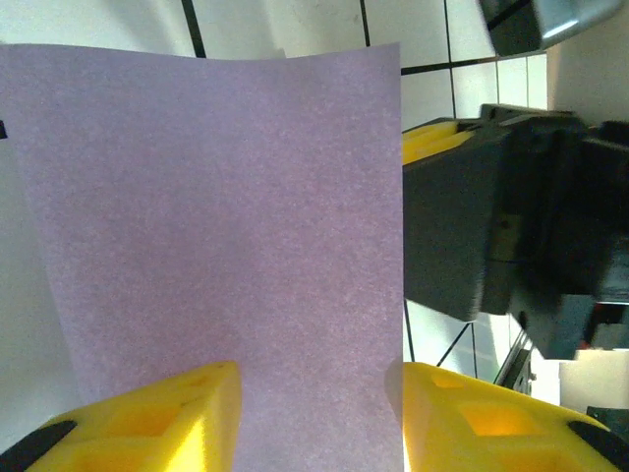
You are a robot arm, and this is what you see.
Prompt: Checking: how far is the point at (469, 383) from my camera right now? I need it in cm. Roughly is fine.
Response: about 8 cm

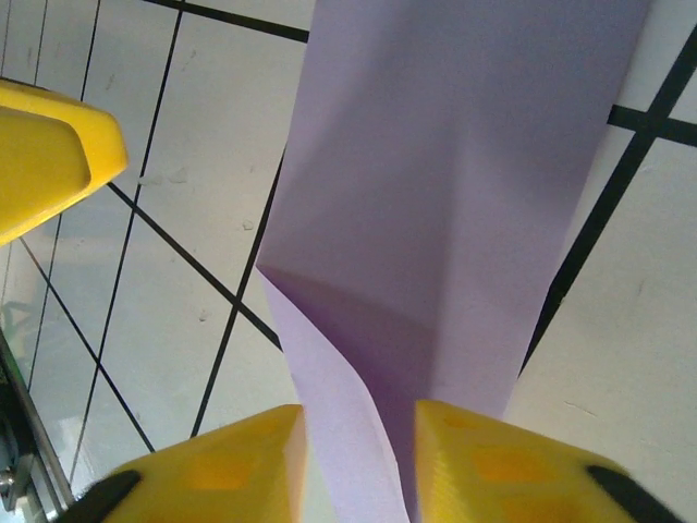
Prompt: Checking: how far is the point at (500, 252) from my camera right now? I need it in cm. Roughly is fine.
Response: about 10 cm

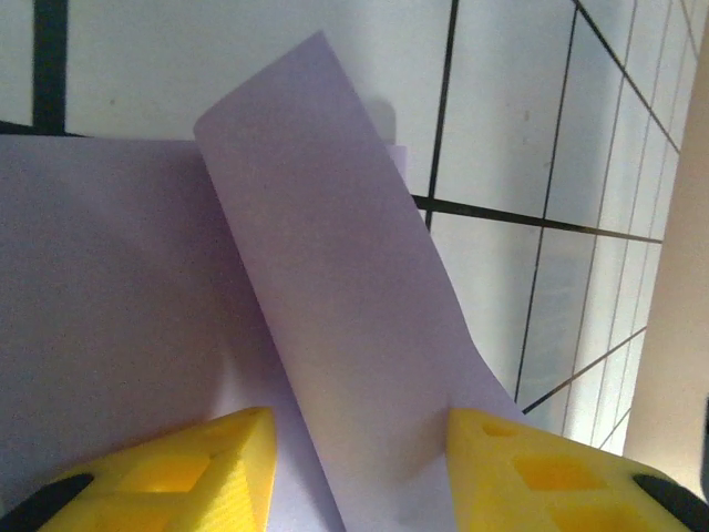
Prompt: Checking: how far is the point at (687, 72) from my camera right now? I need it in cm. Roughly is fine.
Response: about 44 cm

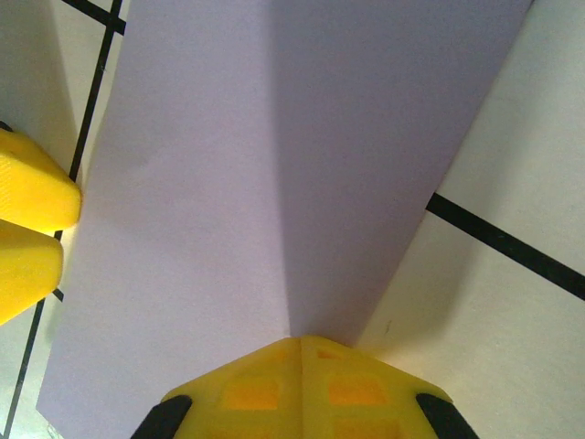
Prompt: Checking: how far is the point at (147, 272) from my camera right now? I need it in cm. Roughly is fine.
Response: about 12 cm

